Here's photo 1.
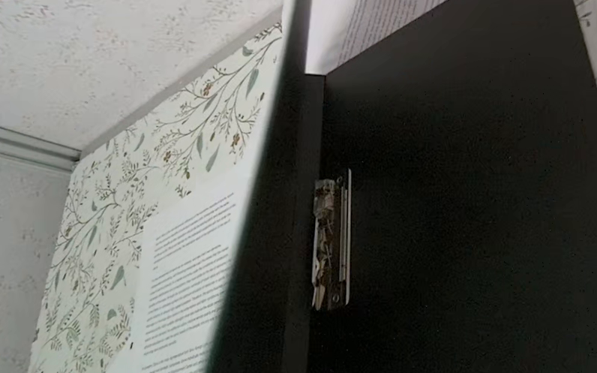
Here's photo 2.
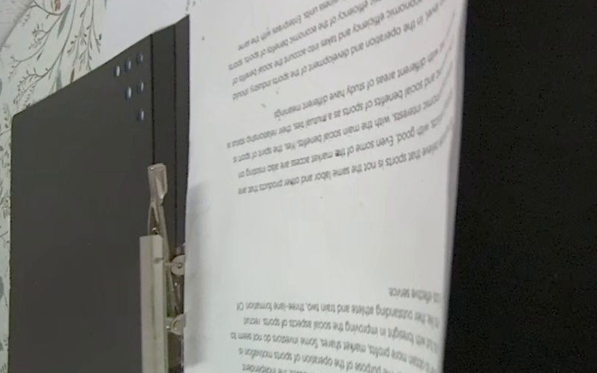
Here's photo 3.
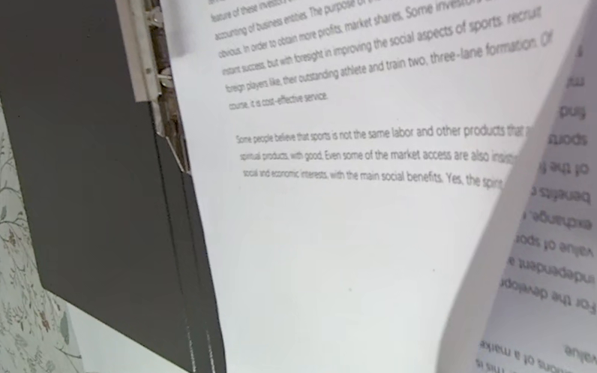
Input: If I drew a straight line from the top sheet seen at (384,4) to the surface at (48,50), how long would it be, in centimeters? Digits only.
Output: 27.3
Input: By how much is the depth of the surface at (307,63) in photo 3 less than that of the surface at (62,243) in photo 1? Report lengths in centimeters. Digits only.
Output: 68.6
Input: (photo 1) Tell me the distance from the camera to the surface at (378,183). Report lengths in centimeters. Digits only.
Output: 37.6
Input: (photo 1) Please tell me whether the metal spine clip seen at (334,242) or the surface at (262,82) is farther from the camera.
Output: surface at (262,82)
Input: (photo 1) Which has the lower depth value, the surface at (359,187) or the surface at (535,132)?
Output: surface at (535,132)
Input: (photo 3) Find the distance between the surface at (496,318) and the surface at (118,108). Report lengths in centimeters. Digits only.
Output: 22.7
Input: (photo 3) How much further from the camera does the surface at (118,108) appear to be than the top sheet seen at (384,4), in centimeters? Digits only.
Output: 15.5
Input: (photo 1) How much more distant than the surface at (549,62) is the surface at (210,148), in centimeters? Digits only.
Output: 31.3
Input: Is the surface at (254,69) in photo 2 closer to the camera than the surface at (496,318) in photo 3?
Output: No.
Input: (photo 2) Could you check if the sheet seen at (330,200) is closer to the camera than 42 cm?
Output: Yes.
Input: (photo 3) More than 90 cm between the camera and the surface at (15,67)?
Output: No.
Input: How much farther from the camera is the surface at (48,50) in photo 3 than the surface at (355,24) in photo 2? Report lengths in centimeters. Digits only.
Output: 18.0
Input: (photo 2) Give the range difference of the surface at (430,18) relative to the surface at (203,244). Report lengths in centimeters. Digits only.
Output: -9.8
